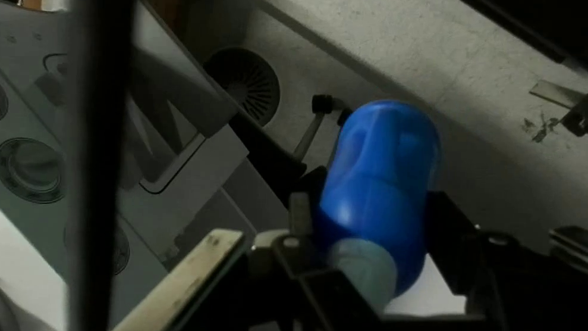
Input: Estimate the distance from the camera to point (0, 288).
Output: 31.7cm.
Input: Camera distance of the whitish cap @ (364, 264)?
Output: 13.3cm.
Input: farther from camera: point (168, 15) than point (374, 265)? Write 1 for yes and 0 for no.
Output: 1
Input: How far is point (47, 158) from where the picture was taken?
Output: 34.3cm.
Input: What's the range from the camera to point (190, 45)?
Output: 118.8cm.
